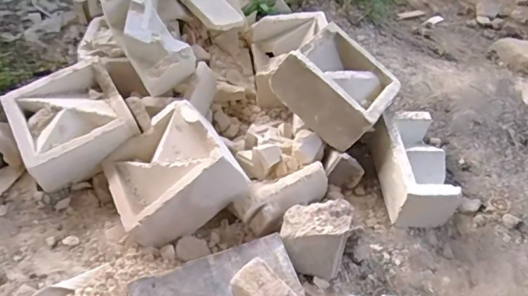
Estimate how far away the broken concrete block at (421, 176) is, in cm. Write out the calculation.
Opposite edges: (401, 111), (433, 227)
True span ≈ 22.5 cm
Span in the image = √((433 − 401)² + (227 − 111)²) = 120 px
Focal length ≈ 470 px
Distance from the camera = focal length × true span ÷ span in the image = 470 × 22.5 ÷ 120 = 88.1 cm
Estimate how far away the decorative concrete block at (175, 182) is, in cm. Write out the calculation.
Opposite edges: (121, 223), (223, 142)
True span ≈ 23.1 cm
Span in the image = √((223 − 121)² + (223 − 142)²) = 130 px
Distance from the camera = focal length × true span ÷ span in the image = 470 × 23.1 ÷ 130 = 83.5 cm
